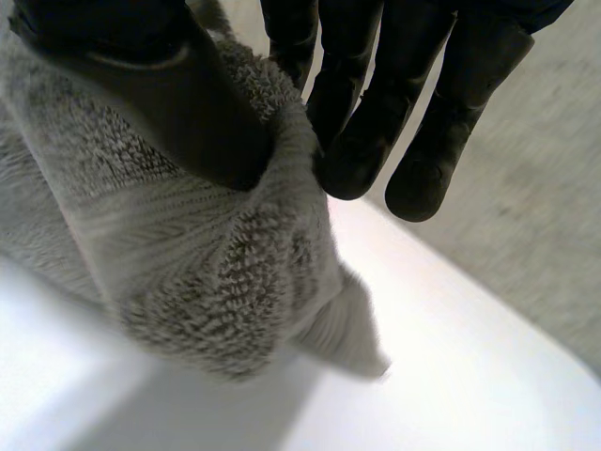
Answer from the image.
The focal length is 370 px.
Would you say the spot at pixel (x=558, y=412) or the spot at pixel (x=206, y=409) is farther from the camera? the spot at pixel (x=558, y=412)
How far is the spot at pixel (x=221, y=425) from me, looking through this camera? Estimated at 18.6 cm.
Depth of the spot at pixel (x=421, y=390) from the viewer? Roughly 27.7 cm from the viewpoint.
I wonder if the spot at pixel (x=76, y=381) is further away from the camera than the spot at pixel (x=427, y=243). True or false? false
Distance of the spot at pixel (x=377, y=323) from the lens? Looks like 32.2 cm.
